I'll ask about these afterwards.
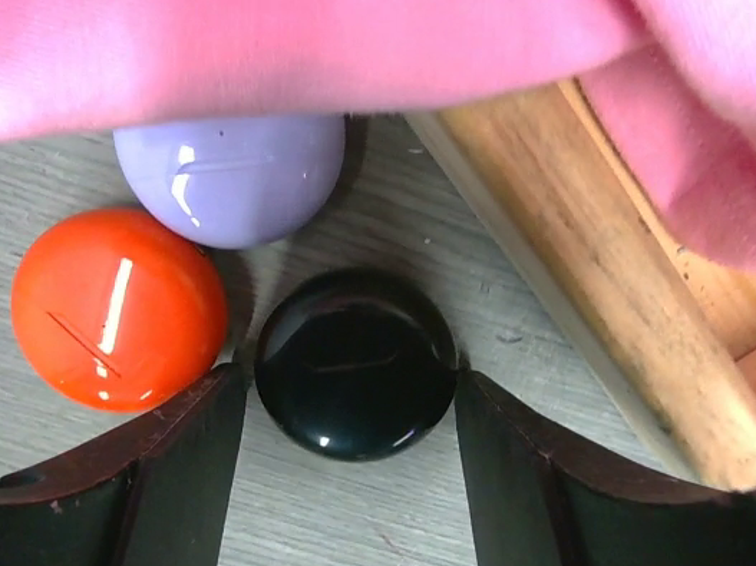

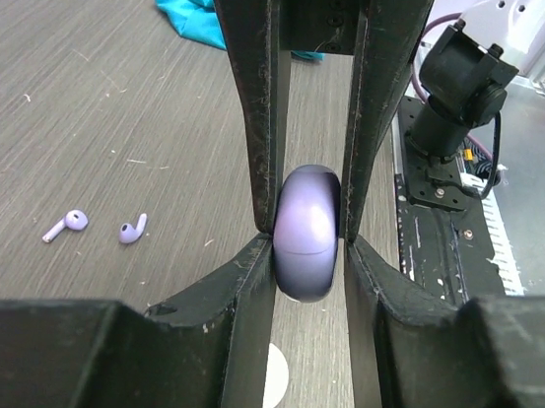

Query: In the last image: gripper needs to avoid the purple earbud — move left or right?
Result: Right.
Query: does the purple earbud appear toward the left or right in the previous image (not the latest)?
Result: Left.
